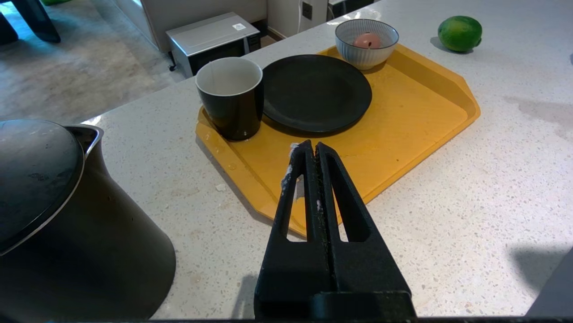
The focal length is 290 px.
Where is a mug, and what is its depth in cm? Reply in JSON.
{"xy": [230, 100], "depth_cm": 36.8}
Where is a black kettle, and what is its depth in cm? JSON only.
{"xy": [66, 224], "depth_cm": 17.6}
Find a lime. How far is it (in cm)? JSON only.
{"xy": [459, 32], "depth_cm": 57.0}
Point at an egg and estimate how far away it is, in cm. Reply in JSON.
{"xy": [367, 40], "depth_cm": 54.6}
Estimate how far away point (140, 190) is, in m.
0.39
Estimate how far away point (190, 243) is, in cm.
34.0
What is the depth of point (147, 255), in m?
0.27
